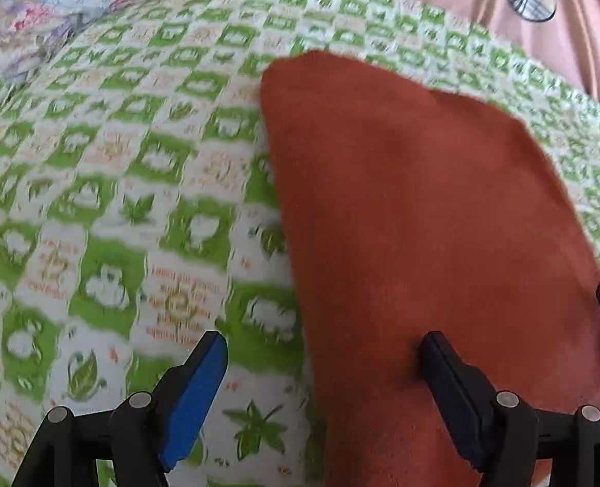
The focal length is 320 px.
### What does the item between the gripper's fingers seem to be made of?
It seems to be made of soft fabric.

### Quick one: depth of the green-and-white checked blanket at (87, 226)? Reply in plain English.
15.3 cm or so.

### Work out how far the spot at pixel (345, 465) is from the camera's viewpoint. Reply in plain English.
The depth is 8.9 cm.

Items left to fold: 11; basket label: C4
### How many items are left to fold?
11 items

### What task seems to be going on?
Handling or folding cloth

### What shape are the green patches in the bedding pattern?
Roughly square

